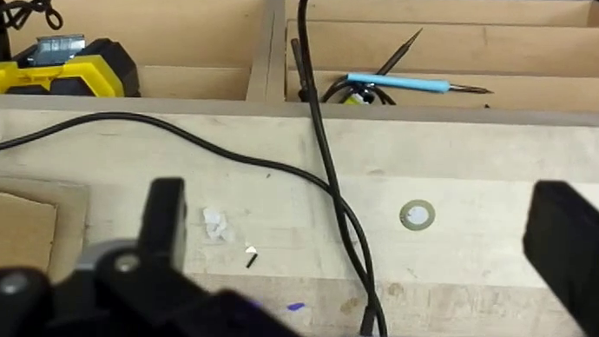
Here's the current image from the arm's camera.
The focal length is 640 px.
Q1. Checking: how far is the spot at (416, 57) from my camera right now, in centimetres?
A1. I'd say 112.2 cm.

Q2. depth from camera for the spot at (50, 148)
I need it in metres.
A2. Roughly 0.476 m from the viewpoint.

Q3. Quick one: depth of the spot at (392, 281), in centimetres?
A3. The depth is 52.8 cm.

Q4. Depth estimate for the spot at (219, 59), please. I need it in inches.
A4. Approximately 49.9 in.

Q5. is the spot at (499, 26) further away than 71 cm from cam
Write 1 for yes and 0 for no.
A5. 1

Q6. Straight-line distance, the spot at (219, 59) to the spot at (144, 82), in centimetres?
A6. That's roughly 49.4 cm.

